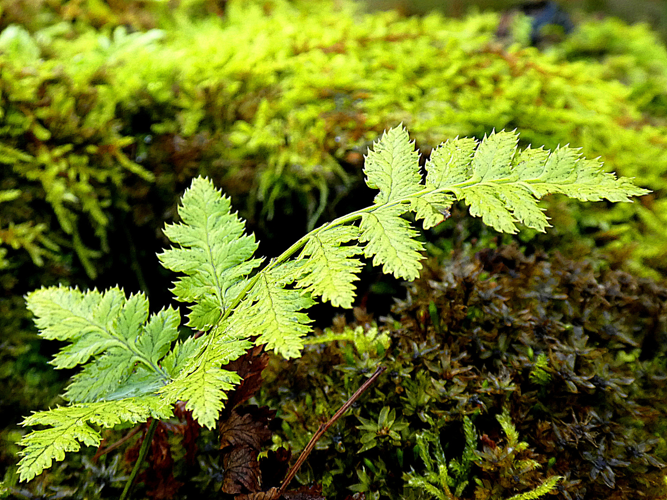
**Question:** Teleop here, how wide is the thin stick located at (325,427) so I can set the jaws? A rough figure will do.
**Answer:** roughly 2 mm

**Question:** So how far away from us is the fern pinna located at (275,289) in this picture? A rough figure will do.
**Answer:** roughly 139 mm

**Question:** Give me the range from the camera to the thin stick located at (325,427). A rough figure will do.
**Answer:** roughly 151 mm

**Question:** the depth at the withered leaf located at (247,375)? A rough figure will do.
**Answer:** roughly 149 mm

